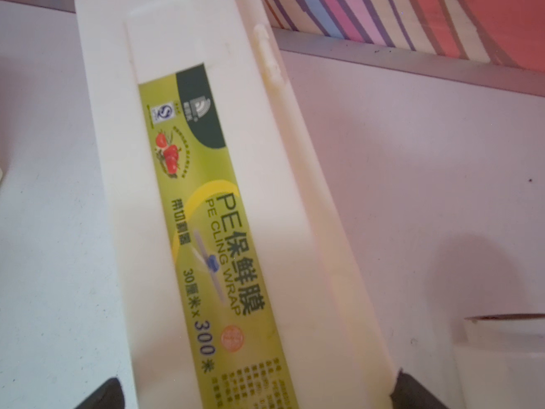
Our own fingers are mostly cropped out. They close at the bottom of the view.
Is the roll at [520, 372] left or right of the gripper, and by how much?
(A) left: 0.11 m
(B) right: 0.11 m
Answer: B
